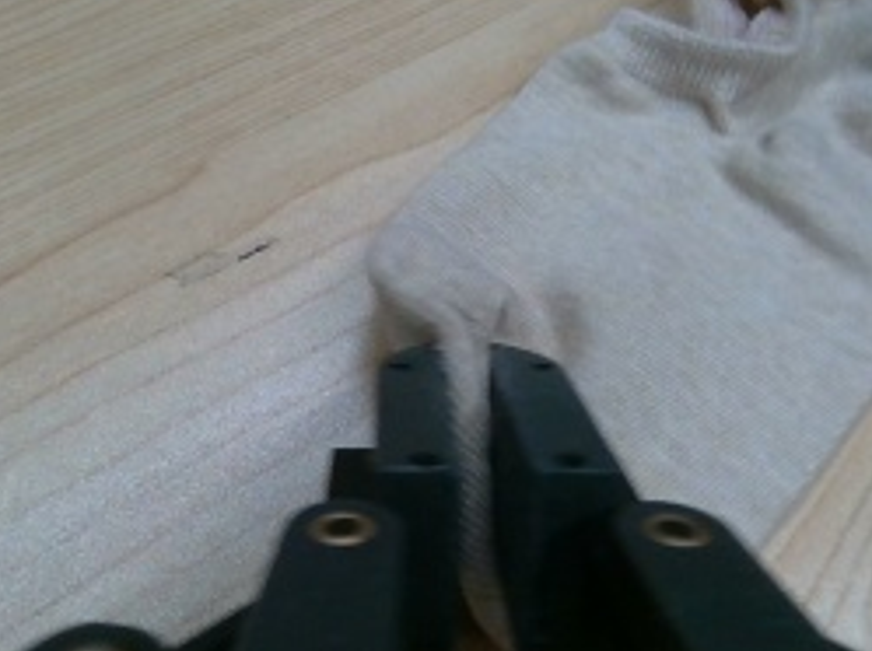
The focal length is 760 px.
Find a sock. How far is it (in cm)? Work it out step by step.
Location: (691, 229)
Opposite edges: (506, 114), (831, 448)
Apparent span = √((831 − 506)² + (448 − 114)²) = 466 px
Physical span ≈ 7.9 cm
Depth = focal length × physical span / apparent span = 760 × 7.9 / 466 = 12.9 cm
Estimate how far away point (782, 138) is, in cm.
14.2
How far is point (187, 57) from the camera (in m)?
0.15
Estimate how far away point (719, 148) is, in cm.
14.1
